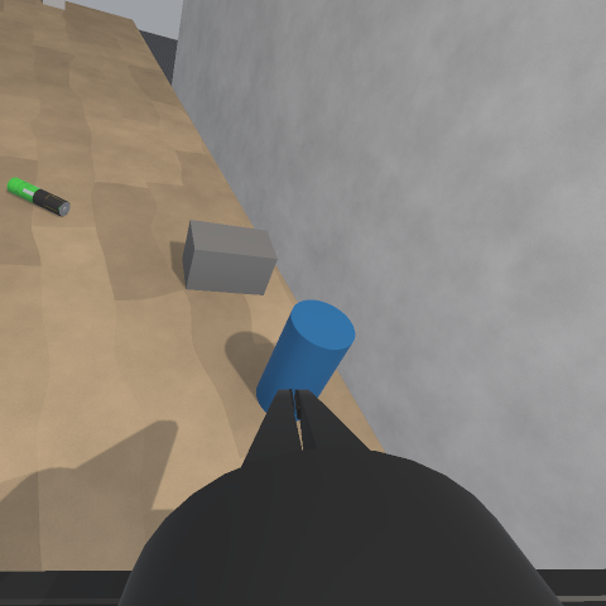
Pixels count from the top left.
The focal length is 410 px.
the block distance from fingertips	193 mm
TCP approach distance the cylinder	80 mm
the battery forward distance from tips along the gripper's pointing direction	221 mm
the cylinder left/right from fingers	right: 12 mm
point (586, 67) or point (461, 15) nearest fingertips	point (586, 67)
the battery left/right from fingers	left: 202 mm
Wrist-cam up/down from the gripper axis toward the battery	up
